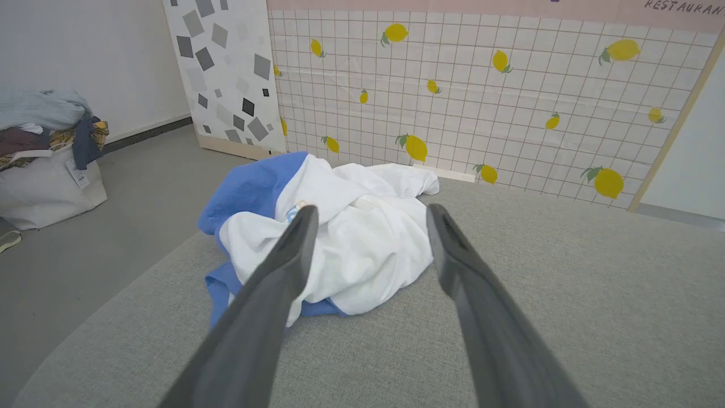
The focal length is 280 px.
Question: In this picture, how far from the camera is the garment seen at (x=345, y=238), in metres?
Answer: 0.250 metres

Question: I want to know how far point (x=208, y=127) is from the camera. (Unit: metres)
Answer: 1.375 metres

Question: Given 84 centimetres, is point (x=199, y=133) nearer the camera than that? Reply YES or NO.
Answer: NO

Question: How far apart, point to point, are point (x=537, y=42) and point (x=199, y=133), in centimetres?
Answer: 148.1 centimetres

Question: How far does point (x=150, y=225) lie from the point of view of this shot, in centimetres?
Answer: 98.7 centimetres

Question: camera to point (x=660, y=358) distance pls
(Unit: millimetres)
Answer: 203 millimetres

